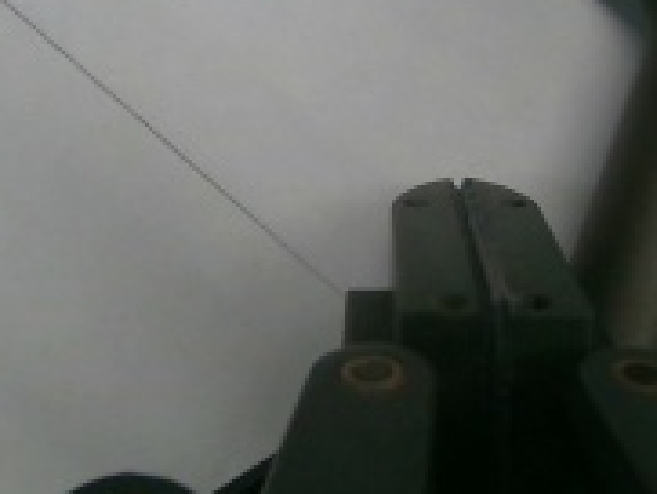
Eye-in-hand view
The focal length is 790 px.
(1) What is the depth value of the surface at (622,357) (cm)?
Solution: 7.0 cm.
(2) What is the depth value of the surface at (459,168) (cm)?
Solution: 11.5 cm.
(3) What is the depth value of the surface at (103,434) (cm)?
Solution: 12.0 cm.
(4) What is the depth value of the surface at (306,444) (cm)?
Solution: 6.1 cm.
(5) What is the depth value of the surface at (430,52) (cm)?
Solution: 11.7 cm.
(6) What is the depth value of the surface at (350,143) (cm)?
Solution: 11.8 cm.
